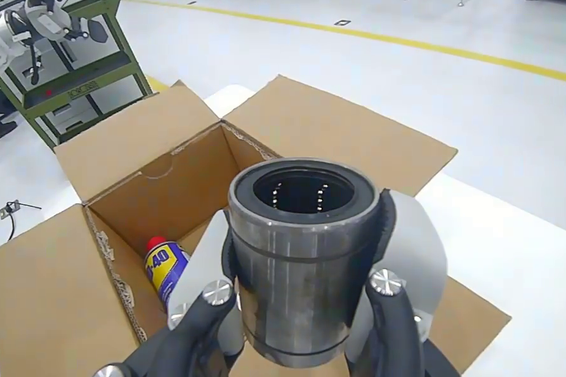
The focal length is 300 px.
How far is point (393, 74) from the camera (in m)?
2.033
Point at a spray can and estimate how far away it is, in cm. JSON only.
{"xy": [165, 261], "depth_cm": 42.6}
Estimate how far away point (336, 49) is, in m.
2.418
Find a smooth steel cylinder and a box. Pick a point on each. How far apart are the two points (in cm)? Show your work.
Smooth steel cylinder: pixel (304, 221), depth ≈ 8.8 cm
Box: pixel (75, 303), depth ≈ 29.5 cm
Offset in the image plane ≈ 23.1 cm
Depth offset = 29.5 - 8.8 = 20.7 cm
Distance = sqrt(offset in the image plane^2 + depth offset^2) = sqrt(23.1^2 + 20.7^2) = 31.0 cm
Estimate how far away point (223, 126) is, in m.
0.463
